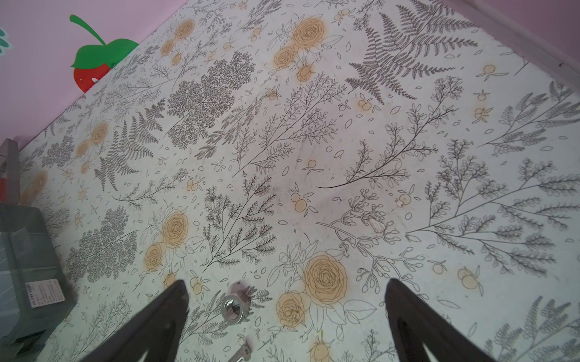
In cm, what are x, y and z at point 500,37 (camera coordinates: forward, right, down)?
(18.8, 19.9, -12.2)

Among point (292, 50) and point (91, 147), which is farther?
point (91, 147)

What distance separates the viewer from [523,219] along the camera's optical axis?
0.499ft

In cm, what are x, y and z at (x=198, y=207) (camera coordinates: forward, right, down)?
(24.5, -10.7, 3.4)

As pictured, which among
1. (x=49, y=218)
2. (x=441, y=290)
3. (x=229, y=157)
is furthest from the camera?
(x=49, y=218)

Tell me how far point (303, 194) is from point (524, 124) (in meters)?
0.192

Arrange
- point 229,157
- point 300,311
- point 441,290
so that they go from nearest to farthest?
point 441,290, point 300,311, point 229,157

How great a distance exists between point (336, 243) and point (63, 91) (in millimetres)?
576

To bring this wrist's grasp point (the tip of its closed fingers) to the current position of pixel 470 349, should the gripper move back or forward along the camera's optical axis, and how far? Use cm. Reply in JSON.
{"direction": "back", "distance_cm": 3.6}

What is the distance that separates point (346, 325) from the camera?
0.171 metres

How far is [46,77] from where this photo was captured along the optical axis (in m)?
0.375

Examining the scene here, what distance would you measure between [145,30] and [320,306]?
0.520 m

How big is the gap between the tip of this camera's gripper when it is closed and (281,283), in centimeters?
10.9

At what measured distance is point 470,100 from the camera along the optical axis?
0.183 m

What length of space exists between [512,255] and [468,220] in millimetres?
33

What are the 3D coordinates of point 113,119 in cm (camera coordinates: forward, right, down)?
(34.1, -29.2, -9.2)

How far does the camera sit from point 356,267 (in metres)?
0.178

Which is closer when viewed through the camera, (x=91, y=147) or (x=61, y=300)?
(x=61, y=300)

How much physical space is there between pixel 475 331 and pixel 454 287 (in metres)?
0.027

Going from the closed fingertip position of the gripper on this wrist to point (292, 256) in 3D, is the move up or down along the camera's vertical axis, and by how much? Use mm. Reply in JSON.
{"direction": "down", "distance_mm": 21}

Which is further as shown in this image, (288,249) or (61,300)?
(61,300)

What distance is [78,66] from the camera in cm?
38.5

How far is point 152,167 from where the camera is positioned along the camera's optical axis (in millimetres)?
285

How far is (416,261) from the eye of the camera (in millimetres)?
166

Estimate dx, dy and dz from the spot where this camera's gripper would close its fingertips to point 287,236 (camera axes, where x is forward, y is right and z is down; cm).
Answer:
(10.9, 0.1, 0.4)

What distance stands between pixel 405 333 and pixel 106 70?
58.8cm

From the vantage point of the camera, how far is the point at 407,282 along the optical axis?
165 millimetres
